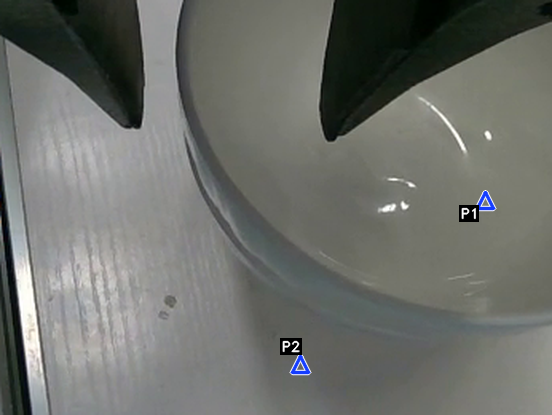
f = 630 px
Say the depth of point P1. 0.190 metres
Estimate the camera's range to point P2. 0.205 metres
